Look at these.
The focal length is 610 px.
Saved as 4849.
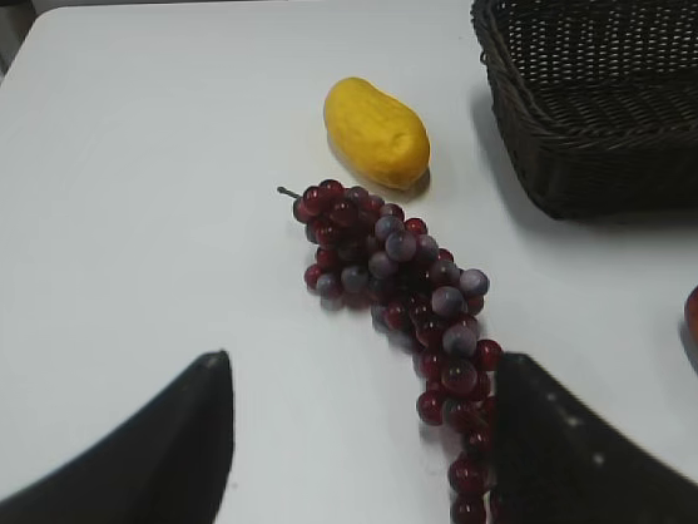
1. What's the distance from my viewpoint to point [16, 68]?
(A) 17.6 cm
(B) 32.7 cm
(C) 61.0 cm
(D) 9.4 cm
C
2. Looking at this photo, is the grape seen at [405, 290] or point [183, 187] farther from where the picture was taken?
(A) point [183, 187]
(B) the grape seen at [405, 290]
A
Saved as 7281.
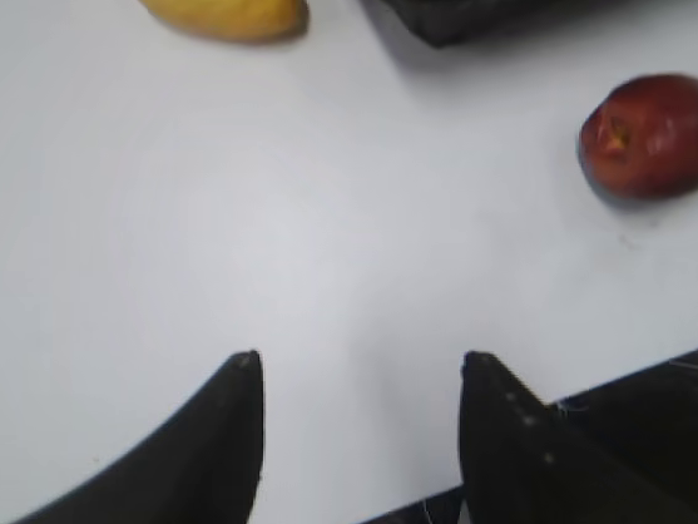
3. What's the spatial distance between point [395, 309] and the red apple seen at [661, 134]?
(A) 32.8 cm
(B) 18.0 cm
B
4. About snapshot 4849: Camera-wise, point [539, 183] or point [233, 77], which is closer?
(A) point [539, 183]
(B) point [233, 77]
A
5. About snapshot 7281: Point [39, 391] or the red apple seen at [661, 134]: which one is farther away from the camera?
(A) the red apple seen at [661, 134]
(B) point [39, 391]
B
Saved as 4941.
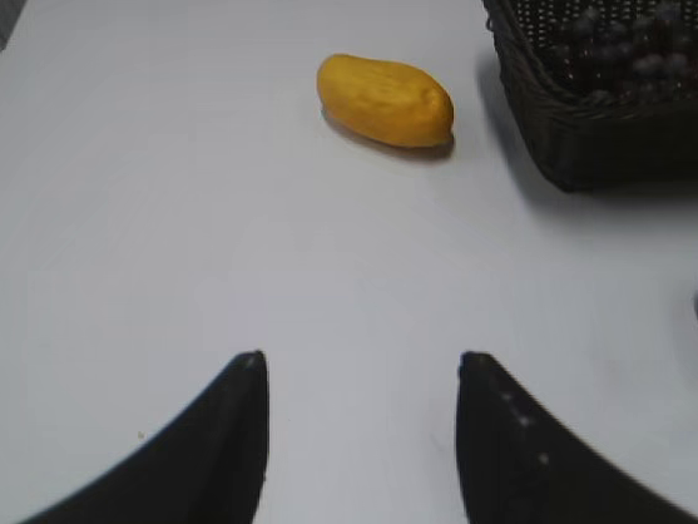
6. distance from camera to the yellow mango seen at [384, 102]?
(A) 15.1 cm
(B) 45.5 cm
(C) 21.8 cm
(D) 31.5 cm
B
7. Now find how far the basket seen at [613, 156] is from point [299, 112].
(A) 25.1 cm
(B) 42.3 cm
A
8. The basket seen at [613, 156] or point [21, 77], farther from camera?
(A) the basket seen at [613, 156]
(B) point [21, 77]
B
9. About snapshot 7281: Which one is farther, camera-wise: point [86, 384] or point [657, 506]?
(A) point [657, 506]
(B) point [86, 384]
B
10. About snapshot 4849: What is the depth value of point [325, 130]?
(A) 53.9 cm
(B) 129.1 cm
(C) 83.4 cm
A
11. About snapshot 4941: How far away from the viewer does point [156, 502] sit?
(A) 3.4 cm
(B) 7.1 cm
B
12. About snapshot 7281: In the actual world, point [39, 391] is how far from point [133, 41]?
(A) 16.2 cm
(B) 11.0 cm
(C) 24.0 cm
C
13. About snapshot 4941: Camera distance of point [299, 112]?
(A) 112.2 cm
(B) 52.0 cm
B
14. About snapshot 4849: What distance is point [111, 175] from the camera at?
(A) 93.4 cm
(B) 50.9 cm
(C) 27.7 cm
B
